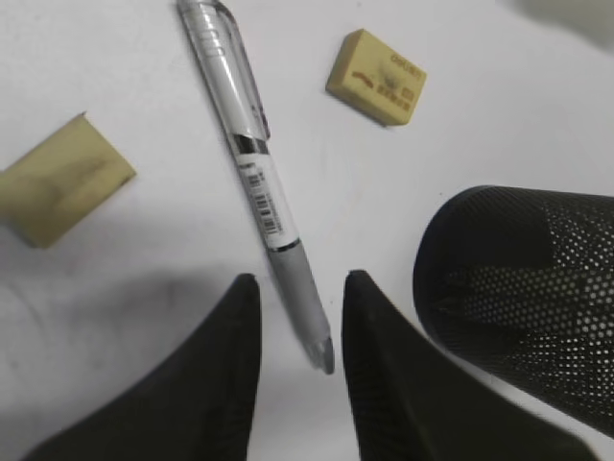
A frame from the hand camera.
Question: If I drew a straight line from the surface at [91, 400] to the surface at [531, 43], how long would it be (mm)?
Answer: Approximately 206 mm

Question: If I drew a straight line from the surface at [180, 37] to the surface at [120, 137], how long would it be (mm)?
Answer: Approximately 35 mm

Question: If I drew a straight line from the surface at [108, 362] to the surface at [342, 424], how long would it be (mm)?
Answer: Approximately 87 mm

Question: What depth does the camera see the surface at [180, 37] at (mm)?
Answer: Approximately 140 mm

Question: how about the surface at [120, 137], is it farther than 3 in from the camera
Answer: Yes

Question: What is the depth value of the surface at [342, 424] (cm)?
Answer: Approximately 17.7 cm

